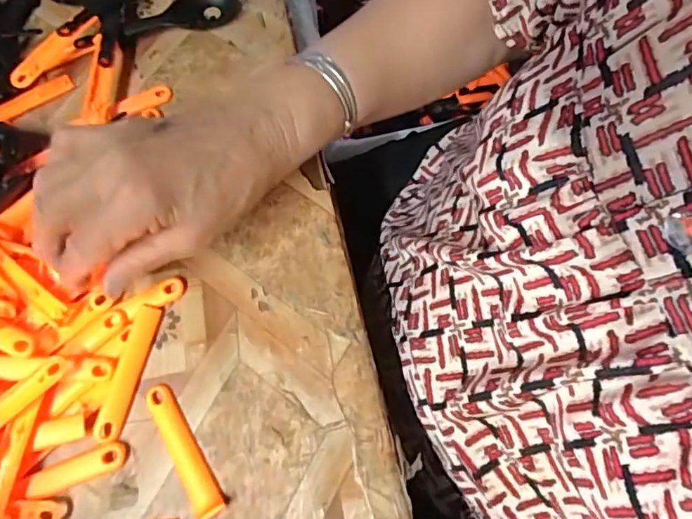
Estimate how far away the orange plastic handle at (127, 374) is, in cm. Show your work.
Endpoints: (153, 306), (103, 440)
Actual size ≈ 8.4 cm
Apparent size = √((153 − 103)² + (440 − 306)²) = 143 px
Focal length ≈ 530 px
Distance from the camera = focal length × actual size ÷ apparent size = 530 × 8.4 ÷ 143 = 31.1 cm
